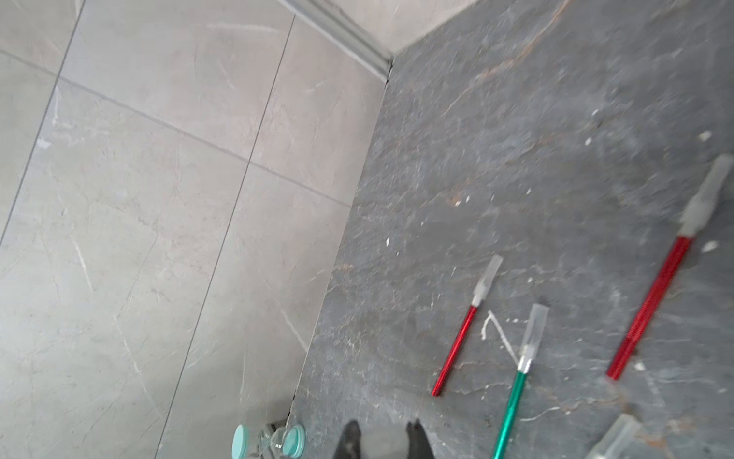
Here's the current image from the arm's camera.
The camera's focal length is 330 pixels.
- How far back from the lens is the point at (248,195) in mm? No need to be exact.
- 591mm
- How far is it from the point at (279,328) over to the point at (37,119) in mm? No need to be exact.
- 441mm
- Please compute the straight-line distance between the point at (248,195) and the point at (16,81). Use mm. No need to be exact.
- 298mm
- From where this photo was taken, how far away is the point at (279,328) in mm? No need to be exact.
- 631mm
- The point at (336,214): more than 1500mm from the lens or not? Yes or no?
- no
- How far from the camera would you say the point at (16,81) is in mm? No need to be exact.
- 451mm
